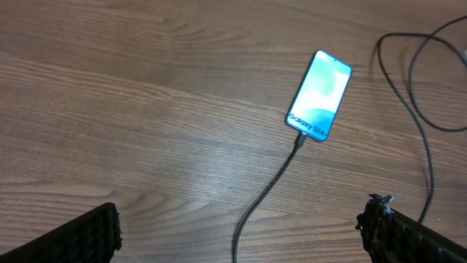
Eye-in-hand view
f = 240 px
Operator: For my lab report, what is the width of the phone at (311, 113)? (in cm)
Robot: about 7.5 centimeters
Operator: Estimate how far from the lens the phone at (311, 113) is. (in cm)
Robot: about 39.4 centimeters
